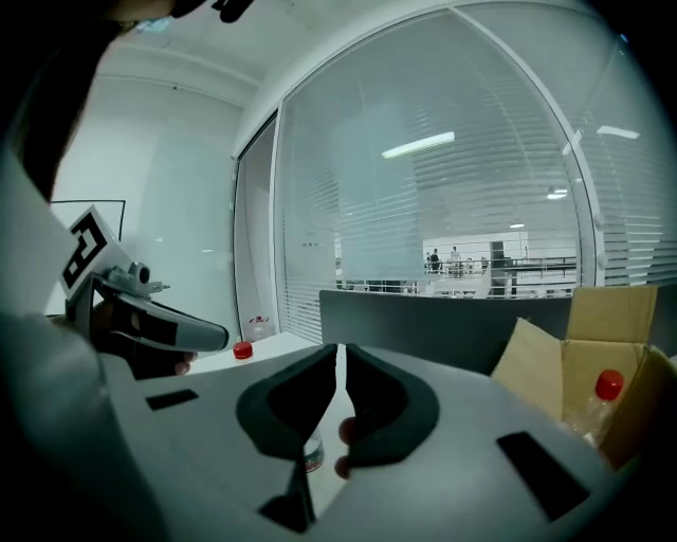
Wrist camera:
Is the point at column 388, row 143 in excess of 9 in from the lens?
Yes
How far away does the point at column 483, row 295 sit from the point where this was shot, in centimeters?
33.7 cm
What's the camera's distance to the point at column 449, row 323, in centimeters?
33.6 cm
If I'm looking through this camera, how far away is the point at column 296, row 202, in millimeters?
772 mm
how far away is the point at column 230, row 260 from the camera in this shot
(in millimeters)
1433 mm
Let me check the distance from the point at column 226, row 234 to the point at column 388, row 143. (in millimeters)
1631 mm
